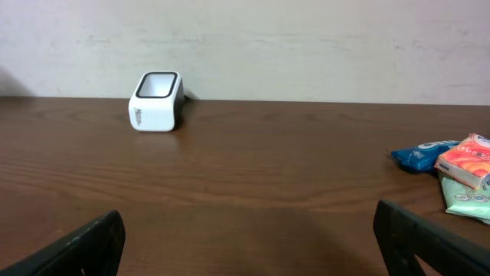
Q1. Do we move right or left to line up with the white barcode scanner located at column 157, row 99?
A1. Measured against the claw, the white barcode scanner located at column 157, row 99 lies left.

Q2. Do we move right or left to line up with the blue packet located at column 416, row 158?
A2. Measured against the claw, the blue packet located at column 416, row 158 lies right.

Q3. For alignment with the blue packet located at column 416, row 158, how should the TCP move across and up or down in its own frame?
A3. In the gripper's own frame, pointing the fingers straight at the blue packet located at column 416, row 158 calls for a shift of 25.0 cm to the right and 10.5 cm down.

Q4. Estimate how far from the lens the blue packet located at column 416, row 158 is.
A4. The z-distance from the camera to the blue packet located at column 416, row 158 is 35.8 cm.

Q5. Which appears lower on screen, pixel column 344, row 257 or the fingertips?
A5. Pixel column 344, row 257 is lower in the picture.

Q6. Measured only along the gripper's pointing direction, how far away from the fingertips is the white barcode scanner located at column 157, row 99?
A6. To be level with the white barcode scanner located at column 157, row 99, the gripper must still advance 37.5 cm.

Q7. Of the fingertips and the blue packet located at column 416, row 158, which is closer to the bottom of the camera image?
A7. The fingertips are nearer the bottom of the camera image than the blue packet located at column 416, row 158.

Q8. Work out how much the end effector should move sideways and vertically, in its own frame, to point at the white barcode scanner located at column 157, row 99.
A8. Aligning the claw with the white barcode scanner located at column 157, row 99 in gripper coordinates takes 16.1 cm to the left and 5.6 cm down.

